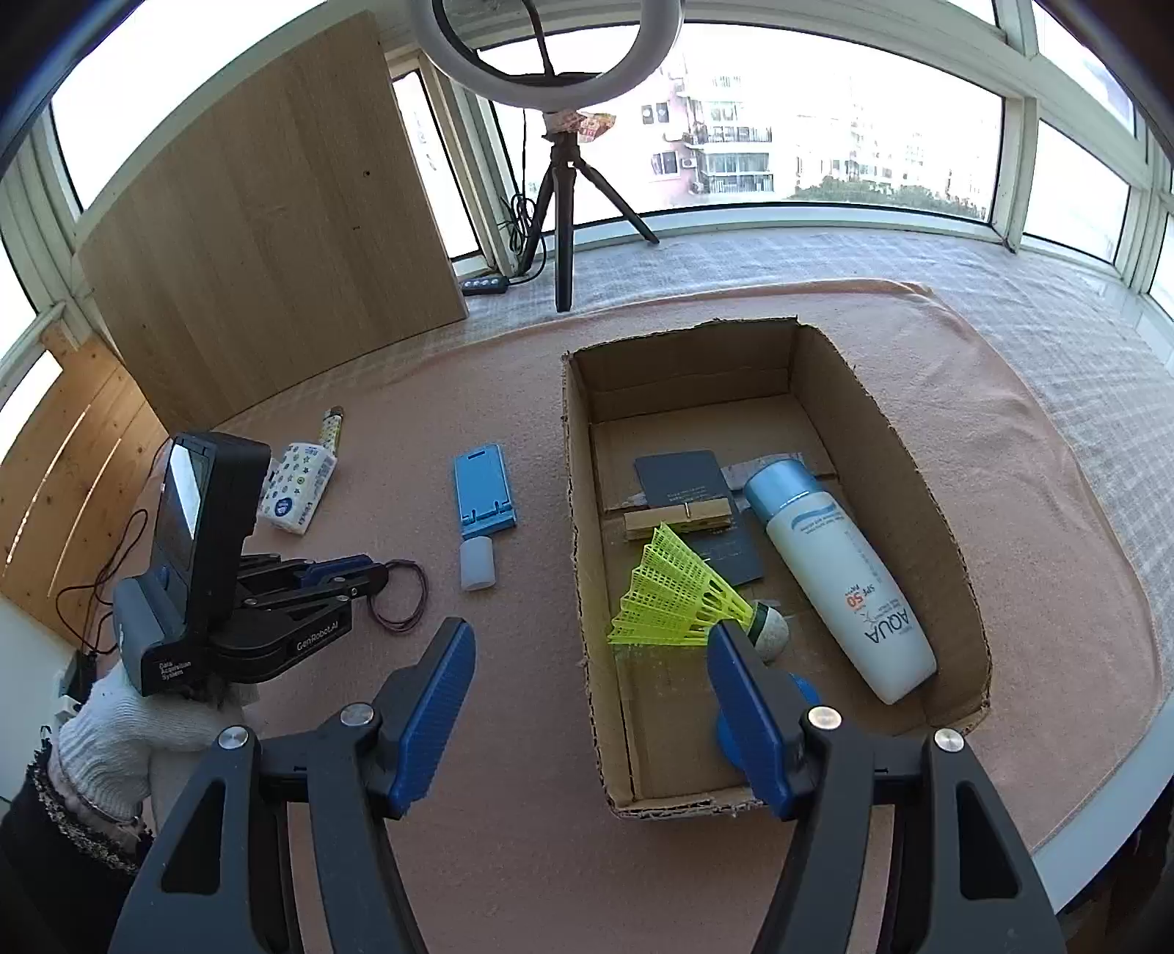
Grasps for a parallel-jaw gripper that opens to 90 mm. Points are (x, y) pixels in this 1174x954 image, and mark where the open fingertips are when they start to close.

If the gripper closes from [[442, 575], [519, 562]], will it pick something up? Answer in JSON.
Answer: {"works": true}

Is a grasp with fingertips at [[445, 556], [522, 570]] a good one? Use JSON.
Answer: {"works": true}

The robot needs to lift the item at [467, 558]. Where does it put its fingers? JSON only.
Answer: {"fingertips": [[448, 572], [512, 561]]}

